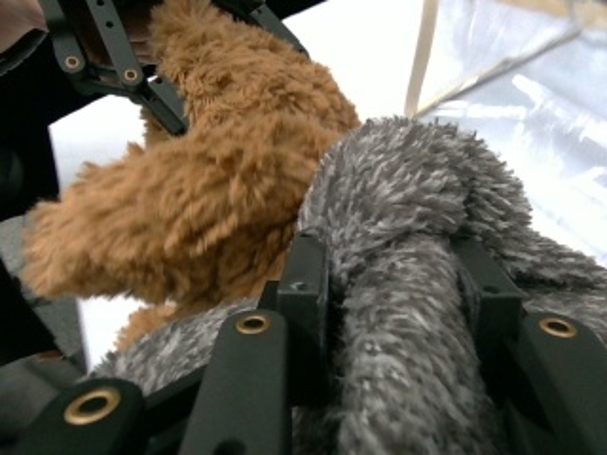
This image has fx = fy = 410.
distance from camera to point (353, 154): 9.7 centimetres
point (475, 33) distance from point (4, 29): 40.1 centimetres
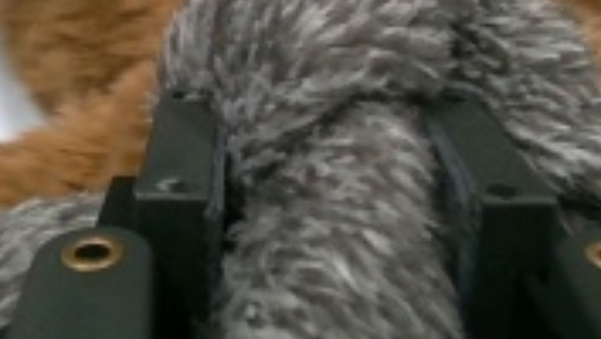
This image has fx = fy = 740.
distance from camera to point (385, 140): 8.0 centimetres
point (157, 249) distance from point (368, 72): 3.1 centimetres
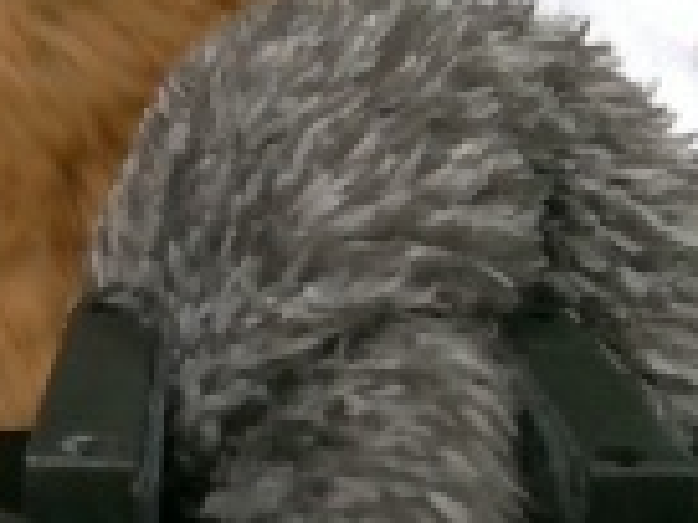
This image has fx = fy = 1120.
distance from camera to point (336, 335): 8.2 centimetres
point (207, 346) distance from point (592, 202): 3.4 centimetres
